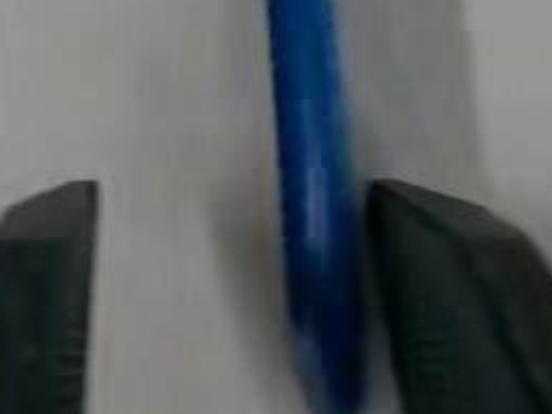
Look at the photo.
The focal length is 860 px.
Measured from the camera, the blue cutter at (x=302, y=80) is 4.1 inches away.
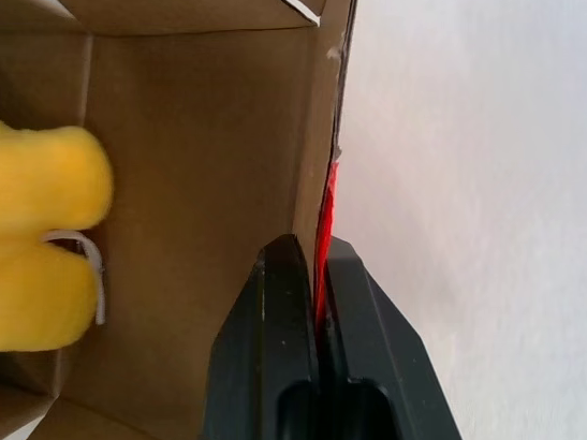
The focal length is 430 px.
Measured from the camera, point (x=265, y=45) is 5.3 inches away.
